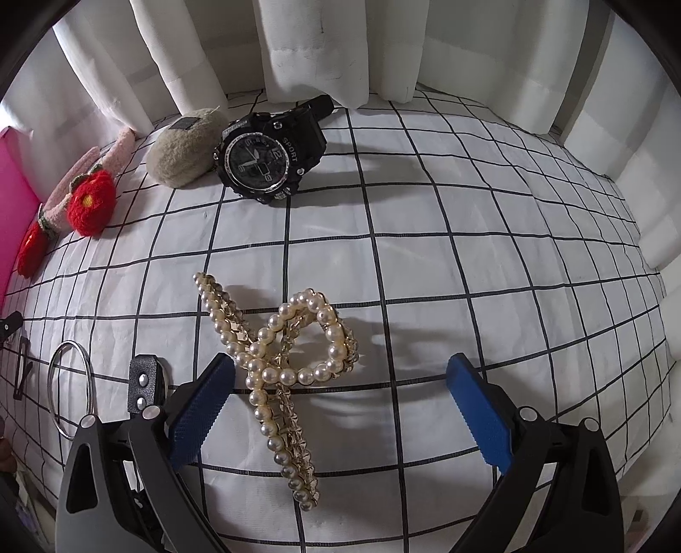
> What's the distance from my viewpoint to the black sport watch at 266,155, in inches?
4.9 in
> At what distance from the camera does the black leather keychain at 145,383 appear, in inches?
4.0 in
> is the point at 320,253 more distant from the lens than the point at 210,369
yes
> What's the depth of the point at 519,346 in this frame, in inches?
4.5 in
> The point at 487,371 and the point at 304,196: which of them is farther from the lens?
the point at 304,196
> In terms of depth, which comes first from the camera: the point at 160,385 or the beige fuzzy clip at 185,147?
the point at 160,385
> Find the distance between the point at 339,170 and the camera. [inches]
6.5 in
